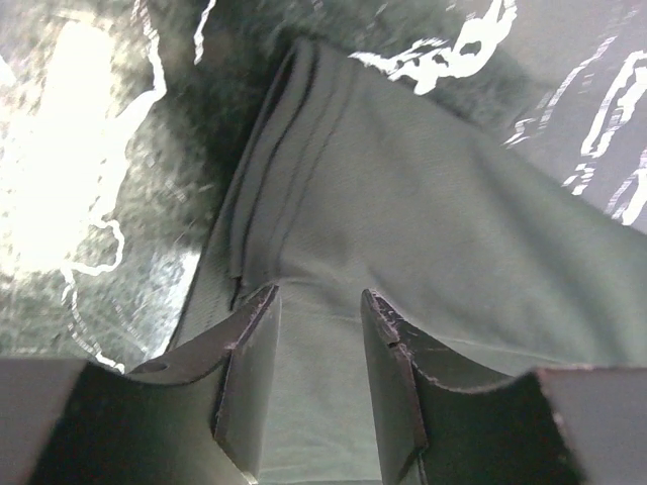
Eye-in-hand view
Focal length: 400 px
The camera sees pixel (229, 249) at a depth of 15.3cm.
Between pixel (229, 249) and pixel (156, 380), the distance is 9.3cm.
From the lens, pixel (303, 444) is about 24.0cm away.
The range from the camera to pixel (546, 118) is 16.9cm.
